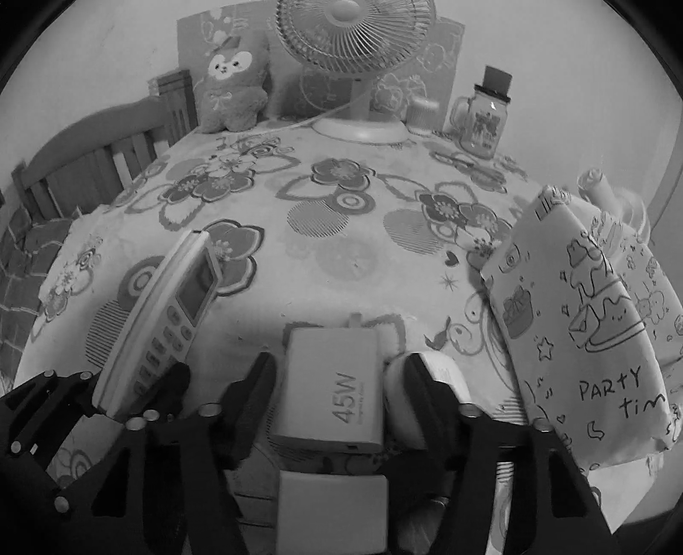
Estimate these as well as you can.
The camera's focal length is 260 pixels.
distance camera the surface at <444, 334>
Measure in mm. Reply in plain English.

Looking through the camera, the surface at <444, 334> is about 161 mm away.

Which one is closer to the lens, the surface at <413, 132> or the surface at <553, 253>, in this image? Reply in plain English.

Looking at the surface at <413, 132> and the surface at <553, 253>, what sits nearer the lens is the surface at <553, 253>.

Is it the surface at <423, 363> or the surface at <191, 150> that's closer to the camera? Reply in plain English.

Measured from the camera, the closer of the surface at <423, 363> and the surface at <191, 150> is the surface at <423, 363>.

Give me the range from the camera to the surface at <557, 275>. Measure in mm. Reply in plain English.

As far as I can tell, the surface at <557, 275> is 104 mm from the camera.

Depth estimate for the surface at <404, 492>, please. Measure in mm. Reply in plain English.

The surface at <404, 492> sits 92 mm from the camera.

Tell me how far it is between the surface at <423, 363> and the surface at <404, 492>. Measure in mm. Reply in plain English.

The surface at <404, 492> lies at a distance from the surface at <423, 363> of about 63 mm.

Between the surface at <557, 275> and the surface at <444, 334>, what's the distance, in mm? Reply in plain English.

Straight-line distance, the surface at <557, 275> to the surface at <444, 334>: 82 mm.

